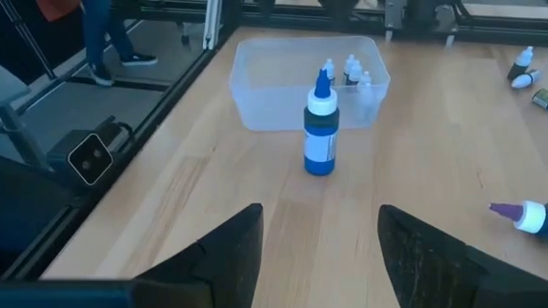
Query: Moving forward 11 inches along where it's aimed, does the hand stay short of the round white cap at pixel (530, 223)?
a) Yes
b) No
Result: b)
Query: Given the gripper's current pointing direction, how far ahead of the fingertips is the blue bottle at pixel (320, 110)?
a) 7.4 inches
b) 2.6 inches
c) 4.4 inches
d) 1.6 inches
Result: a)
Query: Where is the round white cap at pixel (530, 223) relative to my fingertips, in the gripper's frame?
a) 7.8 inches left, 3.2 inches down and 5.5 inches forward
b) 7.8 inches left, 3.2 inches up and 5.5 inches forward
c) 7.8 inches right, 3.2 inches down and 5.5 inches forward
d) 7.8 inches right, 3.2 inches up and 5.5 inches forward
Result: c)
